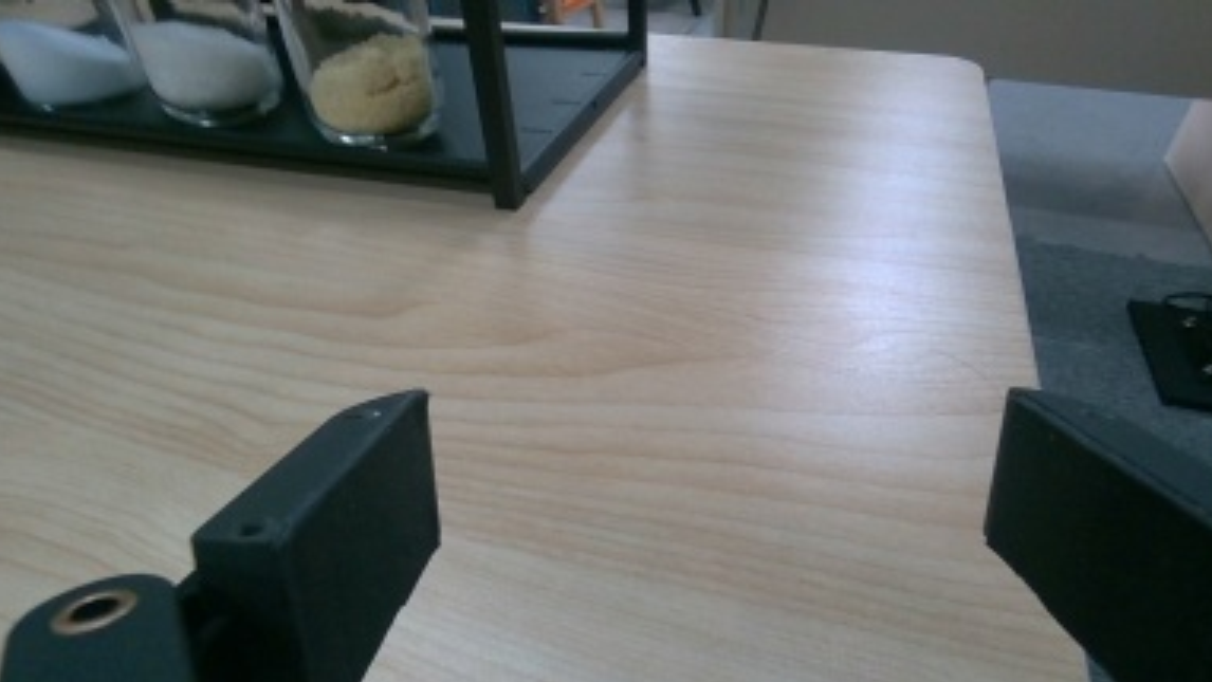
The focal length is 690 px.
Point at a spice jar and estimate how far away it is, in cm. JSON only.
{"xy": [360, 42], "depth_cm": 27.3}
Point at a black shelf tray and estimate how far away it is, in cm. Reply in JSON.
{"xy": [531, 80], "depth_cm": 37.8}
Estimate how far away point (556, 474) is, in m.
0.180
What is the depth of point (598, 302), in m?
0.236
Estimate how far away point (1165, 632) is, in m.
0.069
